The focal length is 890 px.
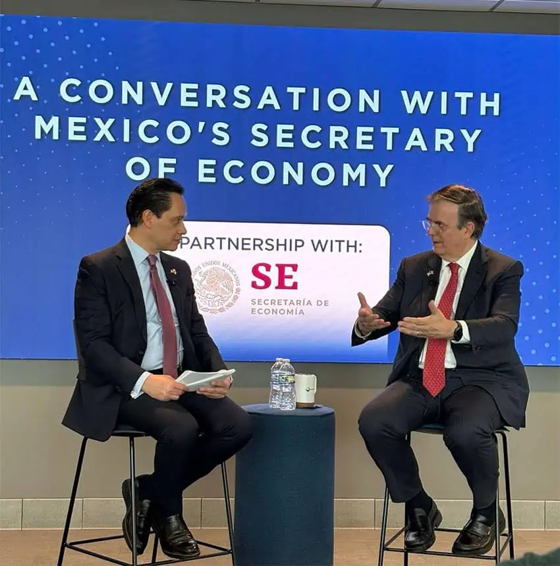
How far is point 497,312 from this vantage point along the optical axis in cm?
350

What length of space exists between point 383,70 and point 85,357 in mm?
2157

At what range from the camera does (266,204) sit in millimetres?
4434

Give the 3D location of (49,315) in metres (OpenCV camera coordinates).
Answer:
(-1.12, 0.16, 4.35)

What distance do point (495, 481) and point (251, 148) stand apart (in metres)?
2.03

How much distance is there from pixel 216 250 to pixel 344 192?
2.31 feet

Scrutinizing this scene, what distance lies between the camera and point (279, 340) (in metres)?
4.41

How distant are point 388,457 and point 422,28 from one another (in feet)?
7.42

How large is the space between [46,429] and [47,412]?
0.09 m

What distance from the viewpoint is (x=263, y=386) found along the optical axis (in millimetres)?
4434

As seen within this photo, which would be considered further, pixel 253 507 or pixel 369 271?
pixel 369 271

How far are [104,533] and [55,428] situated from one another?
1.85 feet

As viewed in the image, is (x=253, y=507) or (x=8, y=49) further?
(x=8, y=49)

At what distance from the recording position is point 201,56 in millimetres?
4406

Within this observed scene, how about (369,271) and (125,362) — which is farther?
(369,271)

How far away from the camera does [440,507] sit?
4520 millimetres

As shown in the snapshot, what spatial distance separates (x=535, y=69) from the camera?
4.50 metres

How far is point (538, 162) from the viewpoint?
177 inches

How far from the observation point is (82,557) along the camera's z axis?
3.95 meters

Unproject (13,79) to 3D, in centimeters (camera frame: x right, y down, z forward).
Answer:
(-130, -99, 433)

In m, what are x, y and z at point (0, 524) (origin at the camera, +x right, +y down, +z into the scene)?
(-1.37, 1.19, 4.37)
